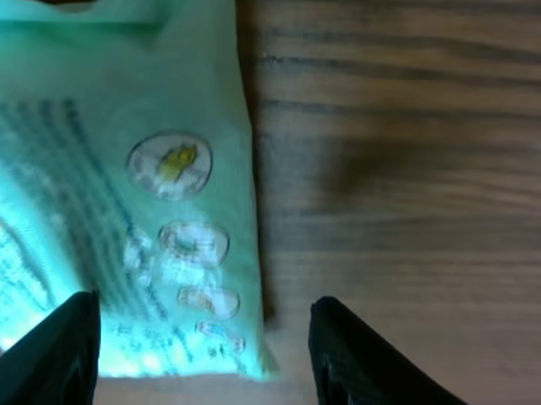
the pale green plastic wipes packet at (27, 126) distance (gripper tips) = 2.1 inches
